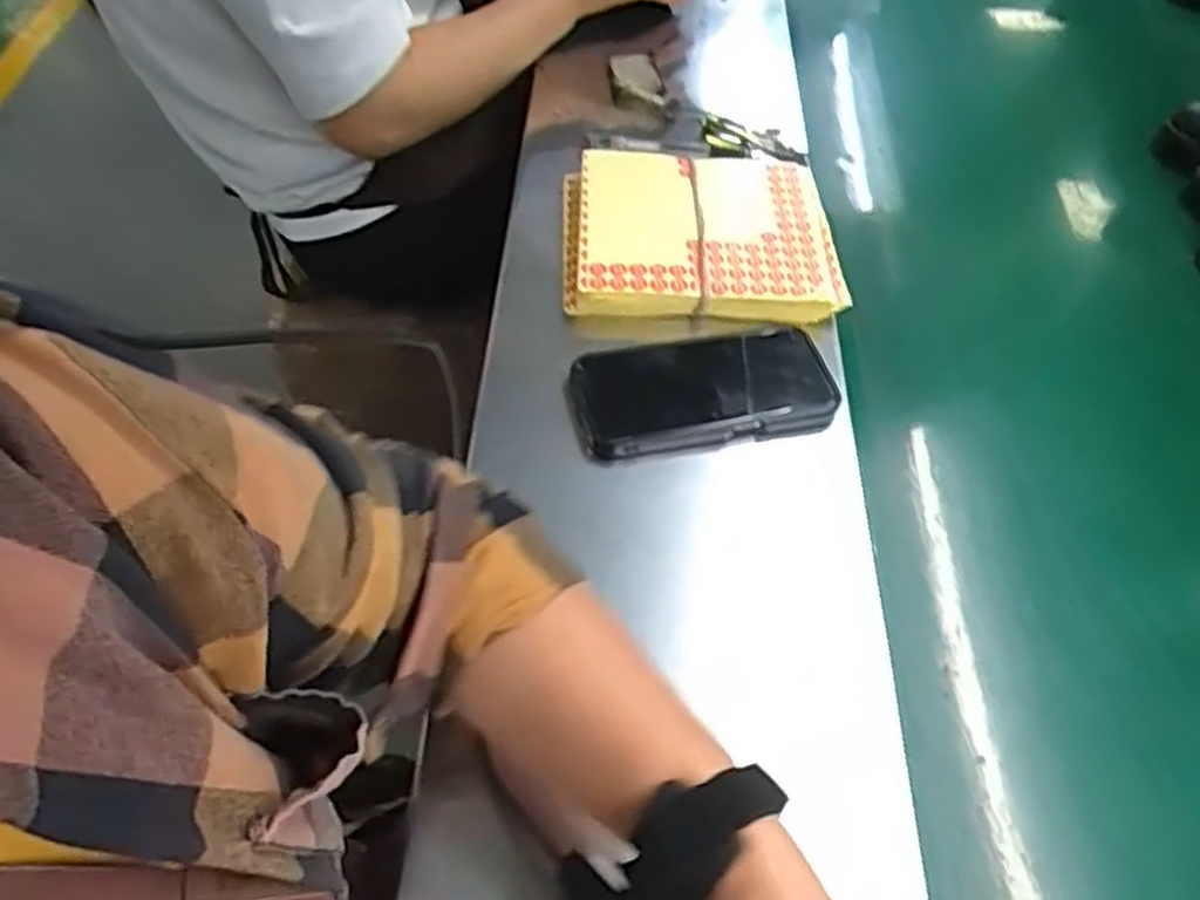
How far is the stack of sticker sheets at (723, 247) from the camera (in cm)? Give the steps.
Opposite edges: (561, 236), (835, 247)
Physical span ≈ 21.1 cm
Span in the image = √((835 - 561)² + (247 - 236)²) = 274 px
Focal length ≈ 890 px
Distance from the camera = focal length × physical span / span in the image = 890 × 21.1 / 274 = 68.5 cm
